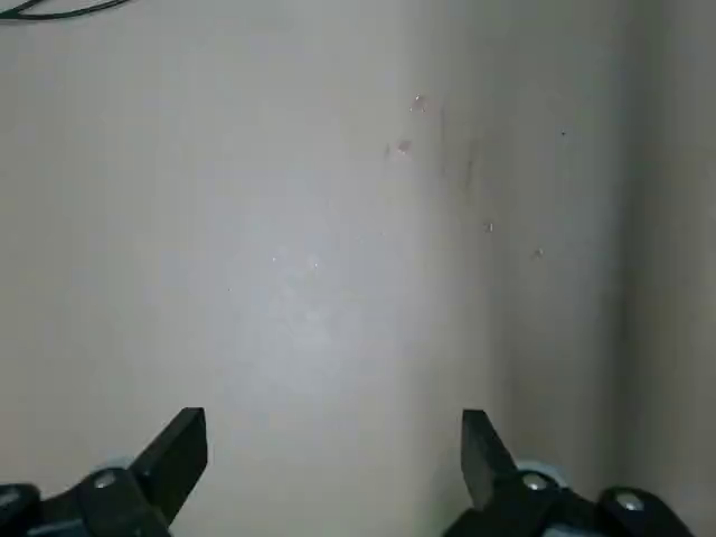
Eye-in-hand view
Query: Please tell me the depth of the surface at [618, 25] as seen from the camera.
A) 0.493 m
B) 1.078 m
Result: A
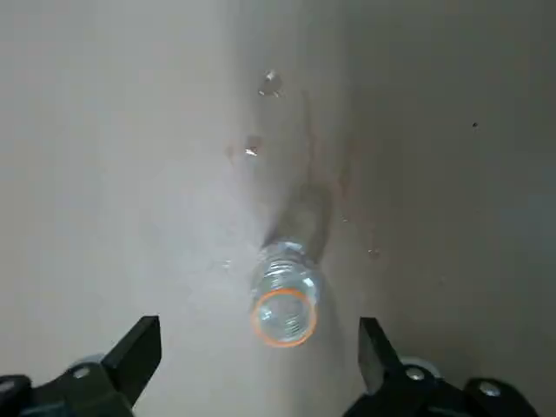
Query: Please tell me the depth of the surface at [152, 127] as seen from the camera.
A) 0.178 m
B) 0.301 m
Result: B
